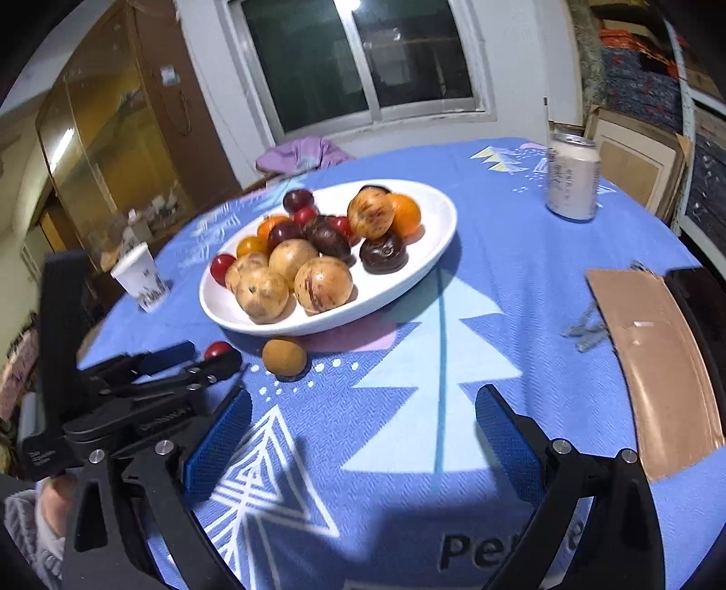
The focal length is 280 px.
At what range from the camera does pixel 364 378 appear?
0.172 metres

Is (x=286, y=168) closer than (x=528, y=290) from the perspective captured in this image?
No

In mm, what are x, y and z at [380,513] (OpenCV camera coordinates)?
(8, 99, 109)

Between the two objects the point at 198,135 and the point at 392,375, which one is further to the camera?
the point at 198,135

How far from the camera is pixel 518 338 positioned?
0.521ft

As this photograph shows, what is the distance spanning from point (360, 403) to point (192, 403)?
0.315 feet

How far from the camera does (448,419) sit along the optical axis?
0.137 m

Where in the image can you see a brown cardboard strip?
(657, 363)

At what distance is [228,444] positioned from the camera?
85mm

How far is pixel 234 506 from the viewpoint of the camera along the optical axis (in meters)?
0.122

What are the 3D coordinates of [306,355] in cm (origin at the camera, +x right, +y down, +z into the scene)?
(-4.2, 3.2, 19.6)

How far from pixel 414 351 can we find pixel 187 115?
57.07 inches

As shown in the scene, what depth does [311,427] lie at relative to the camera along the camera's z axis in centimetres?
15.4

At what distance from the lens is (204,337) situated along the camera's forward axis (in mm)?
242

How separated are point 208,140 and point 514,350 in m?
1.538

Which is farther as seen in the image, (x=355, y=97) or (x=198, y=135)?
(x=355, y=97)

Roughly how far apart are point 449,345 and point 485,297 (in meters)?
0.051

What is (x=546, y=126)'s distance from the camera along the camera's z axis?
95.2cm
